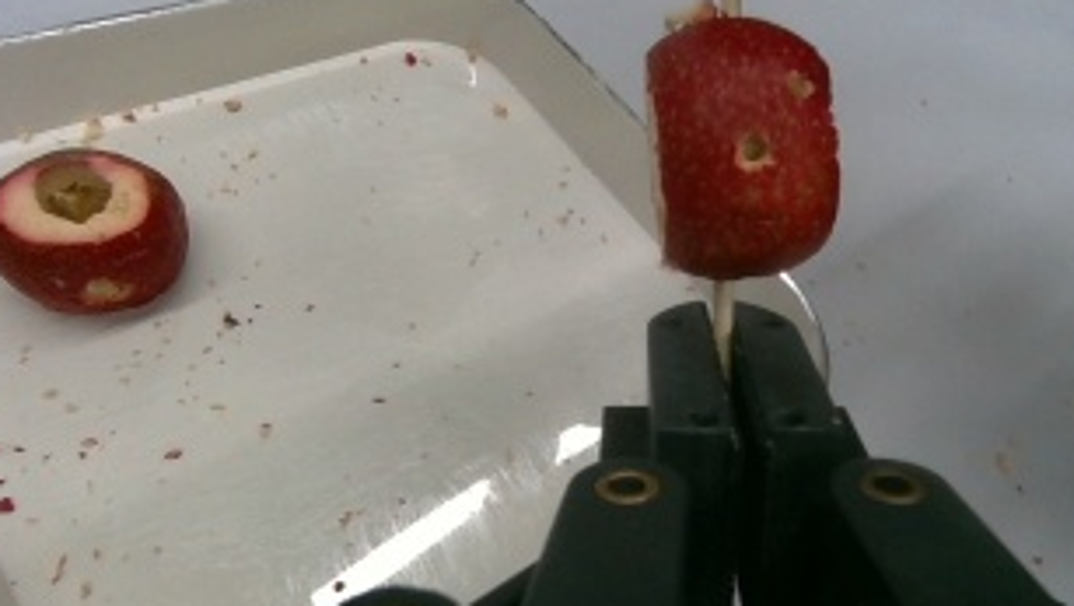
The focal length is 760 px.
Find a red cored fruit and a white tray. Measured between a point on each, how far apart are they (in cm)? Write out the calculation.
Red cored fruit: pixel (82, 225), depth ≈ 12.4 cm
White tray: pixel (264, 446), depth ≈ 13.0 cm
Offset in the image plane ≈ 4.6 cm
Depth offset = 13.0 − 12.4 = 0.6 cm
Total distance = √(offset in the image plane² + depth offset²) = √(4.6² + 0.6²) = 4.6 cm
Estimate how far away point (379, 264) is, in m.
0.16
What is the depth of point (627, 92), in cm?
21.5
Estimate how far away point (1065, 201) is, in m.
0.25
